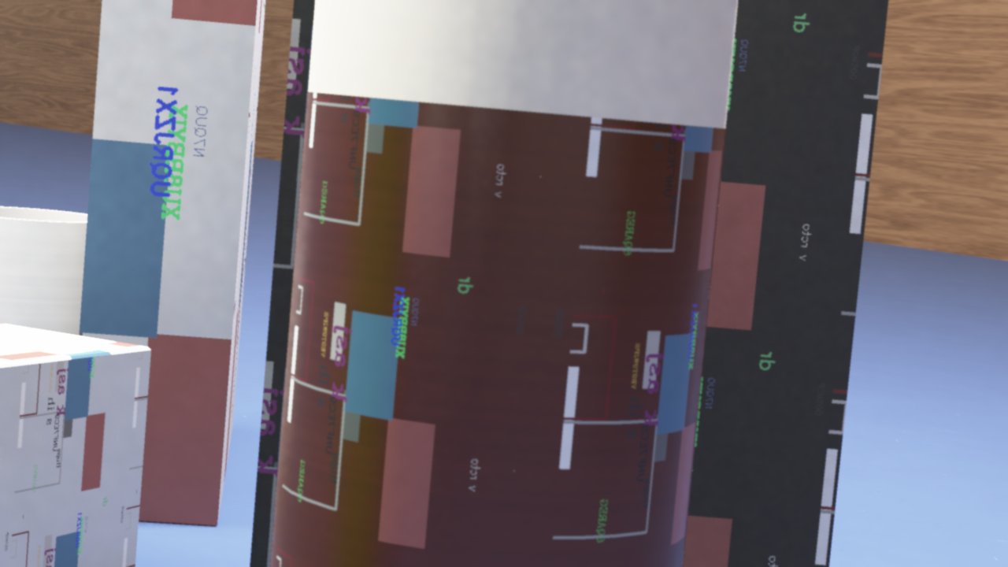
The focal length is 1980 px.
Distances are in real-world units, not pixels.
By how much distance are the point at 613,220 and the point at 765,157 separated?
0.156 metres

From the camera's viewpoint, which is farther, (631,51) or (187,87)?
(187,87)

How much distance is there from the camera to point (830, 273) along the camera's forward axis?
532 mm

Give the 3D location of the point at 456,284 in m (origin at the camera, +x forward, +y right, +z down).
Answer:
(0.379, -0.009, 0.000)

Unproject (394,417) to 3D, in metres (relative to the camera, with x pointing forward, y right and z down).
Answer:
(0.384, -0.021, 0.026)

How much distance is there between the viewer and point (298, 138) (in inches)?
20.56

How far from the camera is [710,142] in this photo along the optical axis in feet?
1.312

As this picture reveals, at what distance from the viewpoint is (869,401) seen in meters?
1.181

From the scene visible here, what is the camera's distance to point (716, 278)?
531 millimetres

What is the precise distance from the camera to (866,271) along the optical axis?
2.325 metres

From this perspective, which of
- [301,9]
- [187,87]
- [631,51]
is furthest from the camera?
[187,87]

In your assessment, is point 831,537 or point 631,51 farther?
point 831,537

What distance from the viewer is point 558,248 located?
37.8 cm

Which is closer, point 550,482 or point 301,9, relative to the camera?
point 550,482

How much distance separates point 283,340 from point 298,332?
0.399 ft

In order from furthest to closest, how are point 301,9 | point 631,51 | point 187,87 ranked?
point 187,87 > point 301,9 > point 631,51

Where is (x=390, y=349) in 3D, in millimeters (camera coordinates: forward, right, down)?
(384, -22, 13)

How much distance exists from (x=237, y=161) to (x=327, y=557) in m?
0.310

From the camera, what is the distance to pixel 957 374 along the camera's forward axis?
1.360 meters

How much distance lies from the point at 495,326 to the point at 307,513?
58 mm

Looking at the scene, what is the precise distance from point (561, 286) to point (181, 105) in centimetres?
33.0

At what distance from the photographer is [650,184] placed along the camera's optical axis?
0.385 meters

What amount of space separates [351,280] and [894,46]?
104.69 inches
